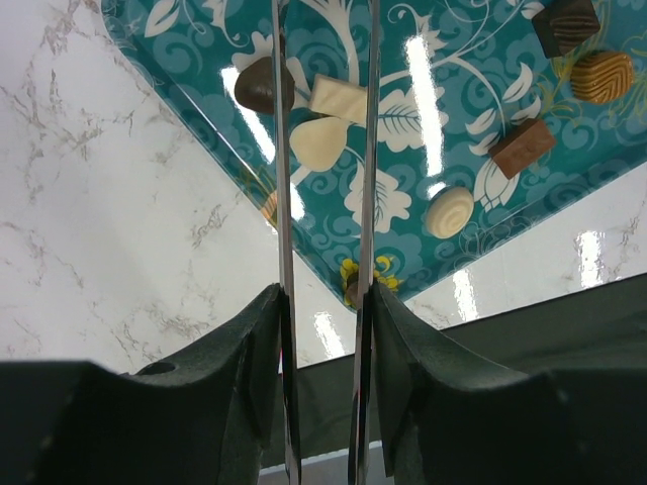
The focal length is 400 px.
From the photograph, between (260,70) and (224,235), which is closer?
(260,70)

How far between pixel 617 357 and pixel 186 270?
0.385 meters

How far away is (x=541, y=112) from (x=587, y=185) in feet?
0.204

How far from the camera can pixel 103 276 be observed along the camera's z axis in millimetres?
296

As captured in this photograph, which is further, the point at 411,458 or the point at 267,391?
the point at 267,391

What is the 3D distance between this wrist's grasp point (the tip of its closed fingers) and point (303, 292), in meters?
0.165

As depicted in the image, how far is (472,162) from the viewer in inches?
10.37

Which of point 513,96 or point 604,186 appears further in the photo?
point 604,186

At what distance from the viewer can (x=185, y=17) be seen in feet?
0.711

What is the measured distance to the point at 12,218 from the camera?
0.271 meters

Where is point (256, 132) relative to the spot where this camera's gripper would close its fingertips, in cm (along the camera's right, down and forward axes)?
(-4.4, -8.8, 9.9)

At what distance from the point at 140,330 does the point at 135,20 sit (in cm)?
22.6

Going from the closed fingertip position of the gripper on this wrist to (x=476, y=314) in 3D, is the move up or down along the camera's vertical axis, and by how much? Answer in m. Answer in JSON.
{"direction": "down", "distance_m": 0.041}

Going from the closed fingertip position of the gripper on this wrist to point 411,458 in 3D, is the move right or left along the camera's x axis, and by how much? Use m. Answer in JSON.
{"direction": "right", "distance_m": 0.017}

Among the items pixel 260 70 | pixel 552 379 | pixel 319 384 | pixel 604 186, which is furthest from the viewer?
pixel 319 384

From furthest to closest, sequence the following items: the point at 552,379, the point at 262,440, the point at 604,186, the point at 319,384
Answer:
1. the point at 319,384
2. the point at 604,186
3. the point at 262,440
4. the point at 552,379

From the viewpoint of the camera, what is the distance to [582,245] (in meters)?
0.304

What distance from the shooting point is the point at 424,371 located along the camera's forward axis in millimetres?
71

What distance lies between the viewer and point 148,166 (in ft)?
0.849

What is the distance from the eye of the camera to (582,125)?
10.08 inches

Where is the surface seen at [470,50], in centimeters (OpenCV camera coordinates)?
(8.3, -11.4, 23.1)

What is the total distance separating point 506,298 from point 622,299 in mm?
101

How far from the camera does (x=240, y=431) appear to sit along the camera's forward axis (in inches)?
3.01

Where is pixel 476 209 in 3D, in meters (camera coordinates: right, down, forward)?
(0.105, -0.024, 0.281)

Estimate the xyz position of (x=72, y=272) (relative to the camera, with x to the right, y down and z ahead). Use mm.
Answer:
(-192, 21, 293)

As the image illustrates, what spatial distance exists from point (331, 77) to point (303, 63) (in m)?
0.018

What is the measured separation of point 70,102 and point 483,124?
0.257 meters
